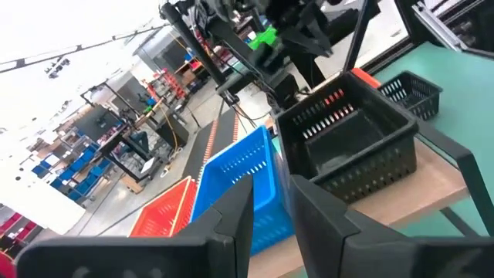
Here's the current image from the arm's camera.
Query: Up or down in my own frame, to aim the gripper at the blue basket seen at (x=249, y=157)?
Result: In the end effector's frame, the vertical direction toward the blue basket seen at (x=249, y=157) is down.
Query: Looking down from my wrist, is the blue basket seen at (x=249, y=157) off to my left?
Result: Yes.
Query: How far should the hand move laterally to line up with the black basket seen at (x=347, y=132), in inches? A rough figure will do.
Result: To line the gripper up with the black basket seen at (x=347, y=132), it needs to move 4 in right.
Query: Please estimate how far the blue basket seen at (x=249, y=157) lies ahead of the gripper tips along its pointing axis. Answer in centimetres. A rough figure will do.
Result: The gripper's remaining advance to be level with the blue basket seen at (x=249, y=157) is 23 cm.
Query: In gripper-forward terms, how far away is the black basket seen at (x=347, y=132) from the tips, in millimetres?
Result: The axial distance from the jaws to the black basket seen at (x=347, y=132) is 203 mm.
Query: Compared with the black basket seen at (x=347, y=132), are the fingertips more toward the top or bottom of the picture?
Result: The fingertips are closer to the bottom edge than the black basket seen at (x=347, y=132).
